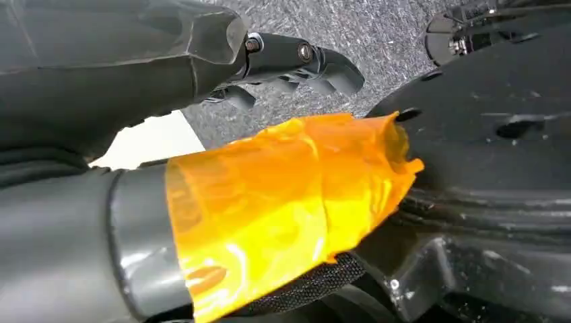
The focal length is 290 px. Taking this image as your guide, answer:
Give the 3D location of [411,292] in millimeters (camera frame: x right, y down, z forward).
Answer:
(25, 27, 60)

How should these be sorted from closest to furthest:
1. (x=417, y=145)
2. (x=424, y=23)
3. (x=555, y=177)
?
1. (x=555, y=177)
2. (x=417, y=145)
3. (x=424, y=23)

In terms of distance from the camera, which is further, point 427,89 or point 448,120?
point 427,89

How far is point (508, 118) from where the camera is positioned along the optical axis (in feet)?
0.220

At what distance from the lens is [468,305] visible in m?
0.070

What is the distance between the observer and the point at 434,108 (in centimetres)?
8.9

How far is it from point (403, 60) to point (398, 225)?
60.4 cm

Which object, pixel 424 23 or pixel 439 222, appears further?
pixel 424 23

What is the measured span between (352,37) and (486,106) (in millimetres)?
601

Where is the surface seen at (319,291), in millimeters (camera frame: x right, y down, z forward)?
(8, 36, 79)

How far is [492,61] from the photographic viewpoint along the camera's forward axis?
9.8 centimetres

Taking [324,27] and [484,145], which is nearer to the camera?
[484,145]

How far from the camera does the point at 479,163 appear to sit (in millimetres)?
61

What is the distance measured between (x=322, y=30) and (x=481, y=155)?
25.36 inches

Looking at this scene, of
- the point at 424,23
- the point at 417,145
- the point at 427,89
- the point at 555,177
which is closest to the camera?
the point at 555,177

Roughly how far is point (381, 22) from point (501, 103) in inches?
22.74

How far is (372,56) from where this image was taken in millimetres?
616

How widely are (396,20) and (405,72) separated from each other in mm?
103

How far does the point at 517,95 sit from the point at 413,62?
57.3cm

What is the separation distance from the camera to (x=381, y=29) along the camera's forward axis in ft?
1.896

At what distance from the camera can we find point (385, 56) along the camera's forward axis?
602mm

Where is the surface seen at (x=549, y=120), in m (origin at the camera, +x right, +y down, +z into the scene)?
(0.055, -0.009, 0.060)

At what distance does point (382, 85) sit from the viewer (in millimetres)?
637
